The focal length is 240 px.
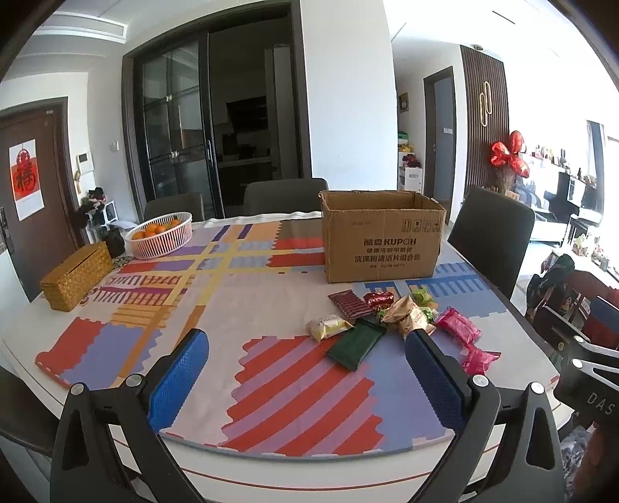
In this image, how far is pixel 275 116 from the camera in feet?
5.127

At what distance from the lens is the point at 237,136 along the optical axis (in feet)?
10.943

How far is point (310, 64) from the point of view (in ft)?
3.790

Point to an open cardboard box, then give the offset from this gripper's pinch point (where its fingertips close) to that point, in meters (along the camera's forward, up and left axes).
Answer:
(382,236), offset (0.283, 0.083, -0.138)

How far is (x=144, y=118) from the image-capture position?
1.394 meters

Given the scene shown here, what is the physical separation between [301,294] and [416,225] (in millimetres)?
251

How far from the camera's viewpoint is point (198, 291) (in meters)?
0.472

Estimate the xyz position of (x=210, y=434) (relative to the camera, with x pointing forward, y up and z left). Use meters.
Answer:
(0.209, -0.201, 0.113)

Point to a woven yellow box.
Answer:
[75,276]

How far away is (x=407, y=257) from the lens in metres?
0.436

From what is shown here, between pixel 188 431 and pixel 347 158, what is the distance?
5.339ft

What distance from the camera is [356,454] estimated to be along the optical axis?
18.6cm

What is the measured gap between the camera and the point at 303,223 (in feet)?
2.602

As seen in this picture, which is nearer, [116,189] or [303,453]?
[303,453]

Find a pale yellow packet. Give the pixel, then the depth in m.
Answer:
(329, 327), 0.336 m

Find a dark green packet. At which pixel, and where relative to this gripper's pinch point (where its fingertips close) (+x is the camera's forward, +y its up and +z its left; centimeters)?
(354,344), offset (18.8, -8.1, -6.8)

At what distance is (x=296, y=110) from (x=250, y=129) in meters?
2.326

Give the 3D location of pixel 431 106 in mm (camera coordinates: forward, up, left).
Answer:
(2694, 2404, -1919)

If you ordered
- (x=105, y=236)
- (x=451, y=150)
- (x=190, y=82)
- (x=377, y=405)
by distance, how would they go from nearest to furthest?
(x=377, y=405) → (x=105, y=236) → (x=190, y=82) → (x=451, y=150)

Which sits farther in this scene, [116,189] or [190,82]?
[116,189]

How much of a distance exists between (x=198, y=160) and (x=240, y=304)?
5.459 ft
